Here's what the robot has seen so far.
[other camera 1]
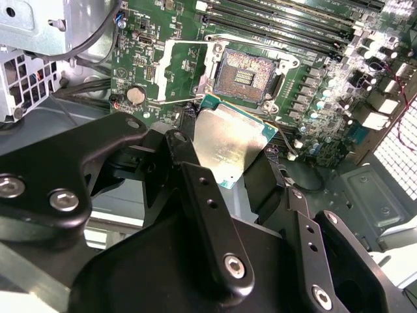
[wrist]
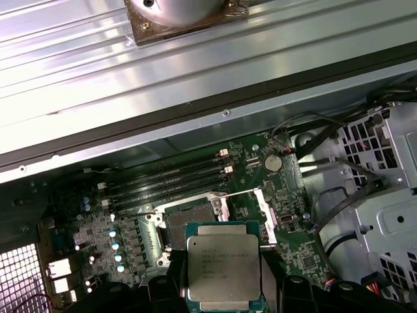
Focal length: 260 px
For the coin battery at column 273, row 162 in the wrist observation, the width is 2.1 cm.
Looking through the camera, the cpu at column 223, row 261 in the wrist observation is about 15.0 cm away.
